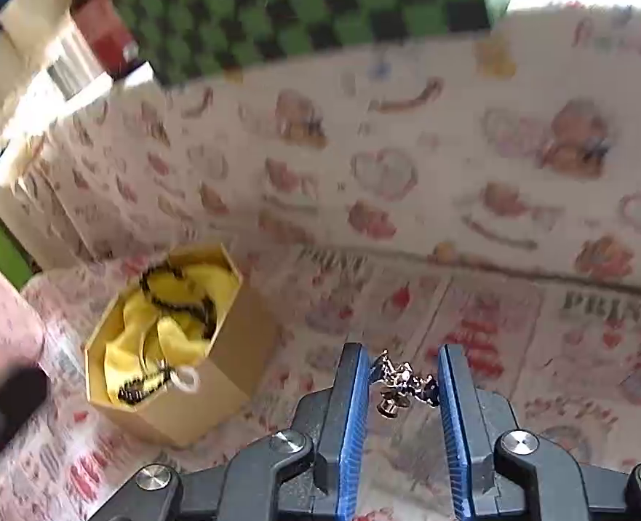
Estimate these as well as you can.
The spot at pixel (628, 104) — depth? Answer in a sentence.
Its depth is about 12.3 cm.
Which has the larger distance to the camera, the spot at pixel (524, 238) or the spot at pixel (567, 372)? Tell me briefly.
Looks like the spot at pixel (524, 238).
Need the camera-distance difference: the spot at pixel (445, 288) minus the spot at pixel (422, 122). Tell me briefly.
By about 5.7 cm.
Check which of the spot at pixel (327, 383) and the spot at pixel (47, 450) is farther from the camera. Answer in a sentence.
The farther one is the spot at pixel (47, 450).
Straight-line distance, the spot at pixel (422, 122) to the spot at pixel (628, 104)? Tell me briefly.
Close to 8.7 cm.
